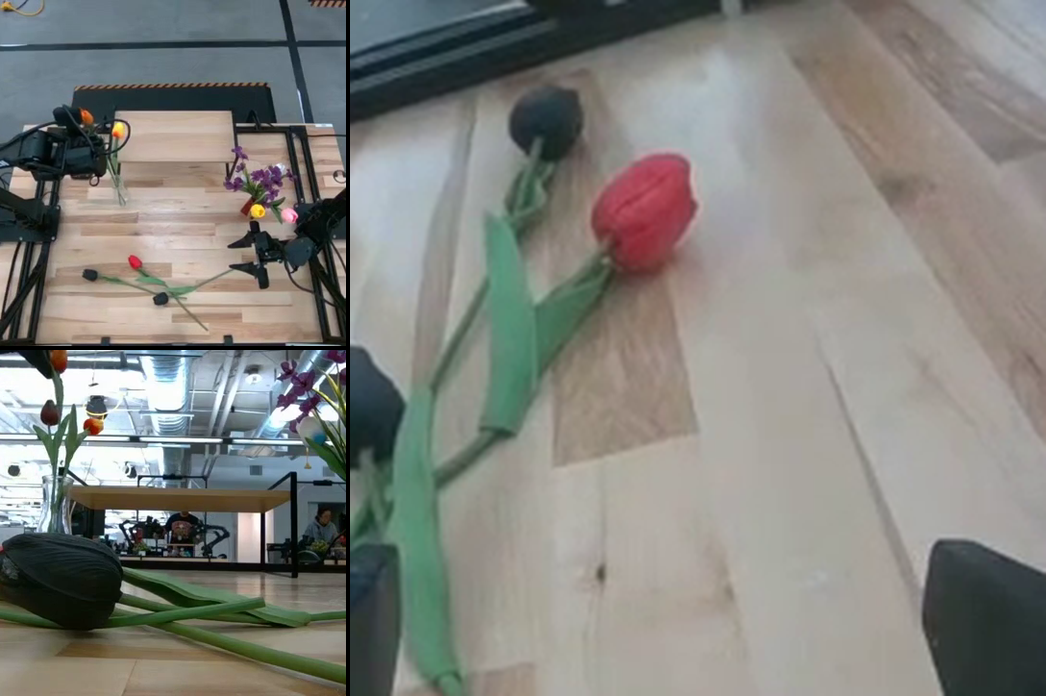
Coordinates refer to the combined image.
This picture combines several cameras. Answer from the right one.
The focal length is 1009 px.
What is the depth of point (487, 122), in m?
0.583
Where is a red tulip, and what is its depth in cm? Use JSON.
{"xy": [641, 211], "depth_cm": 37.6}
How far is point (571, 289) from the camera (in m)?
0.379
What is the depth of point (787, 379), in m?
0.315
